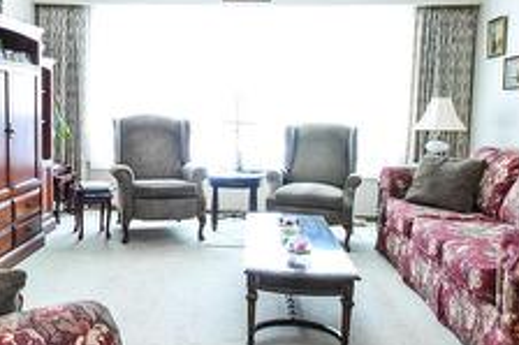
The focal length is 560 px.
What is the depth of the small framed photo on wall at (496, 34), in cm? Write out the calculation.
Edges: (497, 16), (496, 58)
Physical size ≈ 36.4 cm
Apparent size = √((497 - 496)² + (58 - 16)²) = 42 px
Depth = focal length × physical size / apparent size = 560 × 36.4 / 42 = 485.3 cm
